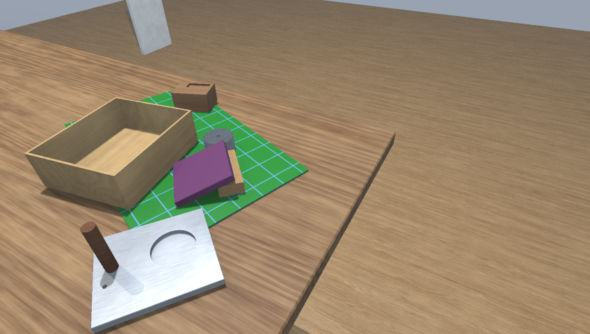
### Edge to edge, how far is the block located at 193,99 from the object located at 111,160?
2.9 inches

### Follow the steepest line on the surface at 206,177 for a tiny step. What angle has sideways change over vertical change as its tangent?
71 degrees

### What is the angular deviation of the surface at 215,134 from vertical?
88 degrees

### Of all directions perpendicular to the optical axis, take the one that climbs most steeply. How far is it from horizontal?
51 degrees

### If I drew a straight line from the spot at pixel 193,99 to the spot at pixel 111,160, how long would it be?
6.8 inches

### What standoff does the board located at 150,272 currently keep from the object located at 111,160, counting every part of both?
1.6 inches

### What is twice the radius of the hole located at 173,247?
1.9 inches

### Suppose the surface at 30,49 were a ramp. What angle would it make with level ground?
0 degrees

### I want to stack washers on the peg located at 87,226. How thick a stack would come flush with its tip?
2.4 inches

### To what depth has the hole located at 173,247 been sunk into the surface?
0.2 inches

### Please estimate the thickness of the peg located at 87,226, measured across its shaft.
0.5 inches

